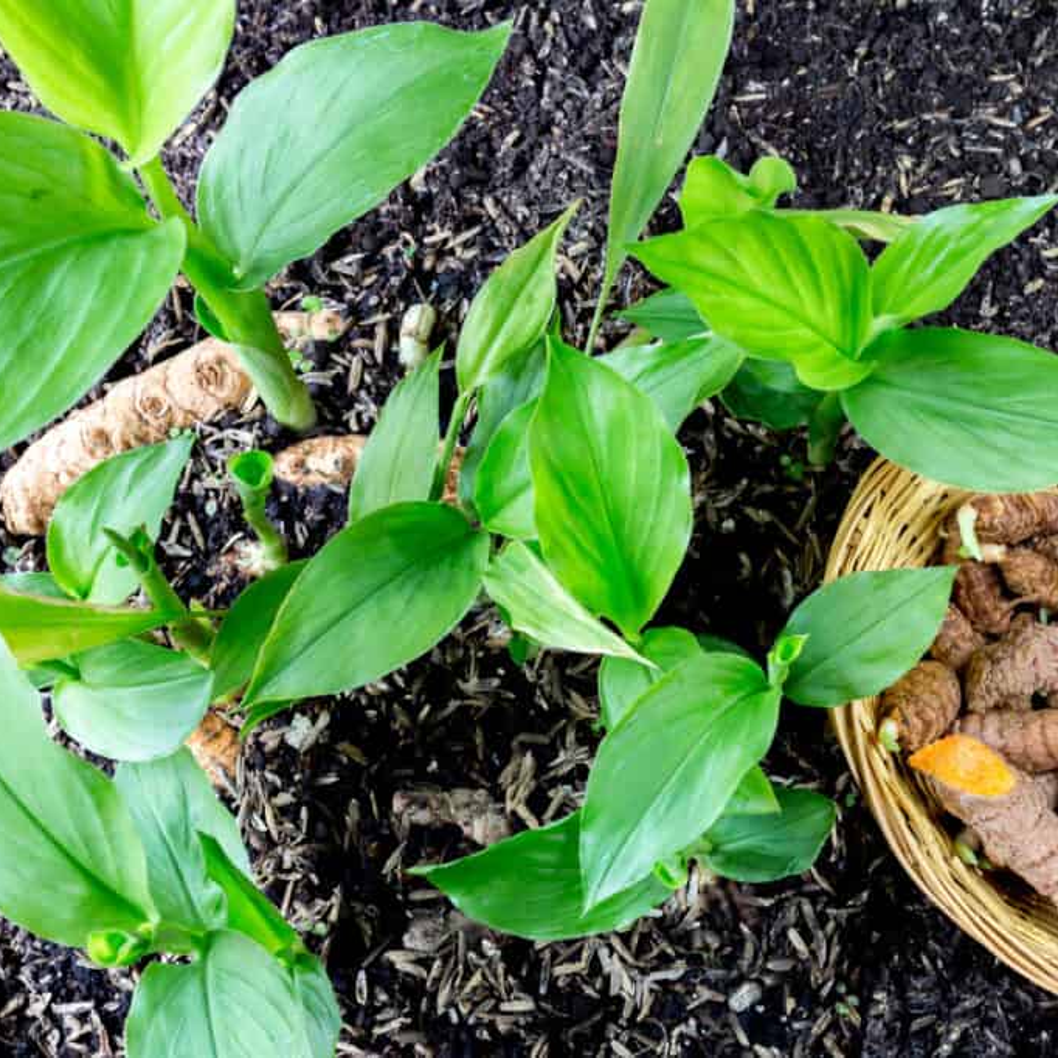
the knobby root segment seen at (x=138, y=418) distance from viewpoint (cm) ... 54.3
the green leaf seen at (x=334, y=137) camera distance (cm) ... 43.8
estimated depth of point (x=335, y=788) (cm) ... 52.1
point (x=34, y=771) camera distance (cm) ... 38.7
distance camera to point (x=3, y=155) (cm) ... 38.8
point (x=76, y=852) depth estimate (cm) ... 39.5
the green leaf seen at (x=334, y=137) to the knobby root segment seen at (x=138, y=418) straight line (cm) ... 15.1
